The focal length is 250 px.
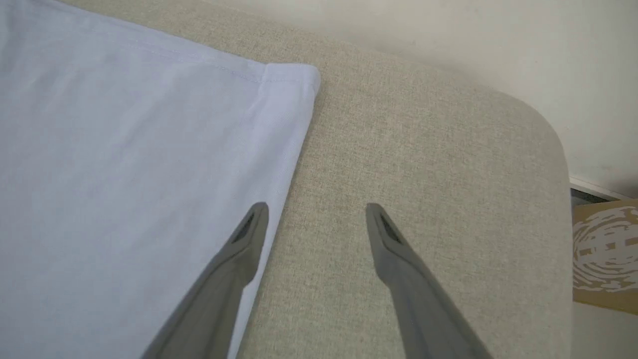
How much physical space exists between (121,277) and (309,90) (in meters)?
0.205

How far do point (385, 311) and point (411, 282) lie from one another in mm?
125

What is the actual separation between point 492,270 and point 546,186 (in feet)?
0.384

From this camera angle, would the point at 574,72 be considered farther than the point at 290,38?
Yes

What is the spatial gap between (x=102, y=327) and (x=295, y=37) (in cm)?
28.2

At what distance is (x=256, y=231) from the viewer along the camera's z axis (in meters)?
0.094

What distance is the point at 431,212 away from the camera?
20.8cm

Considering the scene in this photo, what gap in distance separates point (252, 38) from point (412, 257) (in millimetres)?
247

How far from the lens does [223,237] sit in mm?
177

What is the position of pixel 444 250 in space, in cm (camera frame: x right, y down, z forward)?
(10.3, 4.2, 20.1)

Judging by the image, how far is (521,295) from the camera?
205mm

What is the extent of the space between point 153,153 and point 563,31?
1.496 ft

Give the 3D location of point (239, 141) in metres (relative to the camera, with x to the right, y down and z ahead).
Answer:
(-0.065, -0.046, 0.199)

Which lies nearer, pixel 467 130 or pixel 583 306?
pixel 467 130

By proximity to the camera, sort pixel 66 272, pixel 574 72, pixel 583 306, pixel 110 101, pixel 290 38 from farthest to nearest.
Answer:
1. pixel 583 306
2. pixel 574 72
3. pixel 290 38
4. pixel 110 101
5. pixel 66 272

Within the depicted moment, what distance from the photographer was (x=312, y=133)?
211 millimetres

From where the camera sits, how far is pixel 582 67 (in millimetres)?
306

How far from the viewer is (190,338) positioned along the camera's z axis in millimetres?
56

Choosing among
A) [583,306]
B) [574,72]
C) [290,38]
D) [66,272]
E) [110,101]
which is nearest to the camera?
[66,272]

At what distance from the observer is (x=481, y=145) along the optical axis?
23.7 cm

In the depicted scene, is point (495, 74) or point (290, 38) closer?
point (290, 38)

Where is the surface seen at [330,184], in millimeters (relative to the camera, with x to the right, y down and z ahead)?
(9, -12, 200)

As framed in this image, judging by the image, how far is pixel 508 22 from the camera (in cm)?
28.2
